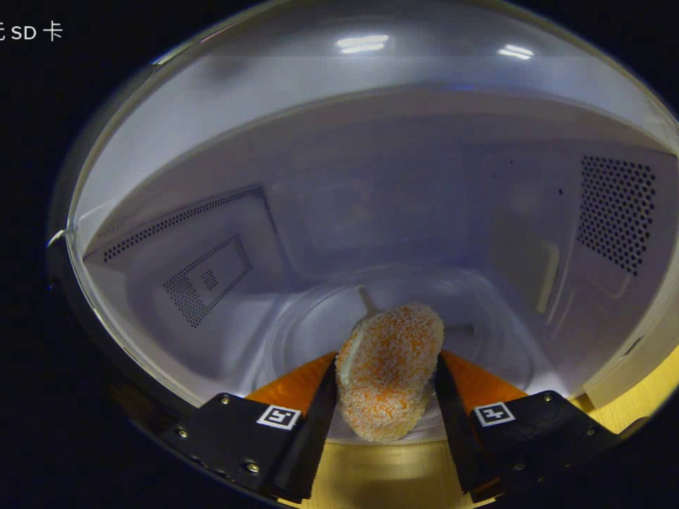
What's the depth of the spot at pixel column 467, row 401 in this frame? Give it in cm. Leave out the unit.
6.5
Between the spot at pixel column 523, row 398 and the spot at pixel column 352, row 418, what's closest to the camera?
spot at pixel column 523, row 398
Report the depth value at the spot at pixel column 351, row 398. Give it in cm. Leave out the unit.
9.8
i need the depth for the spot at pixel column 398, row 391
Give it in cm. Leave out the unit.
9.1
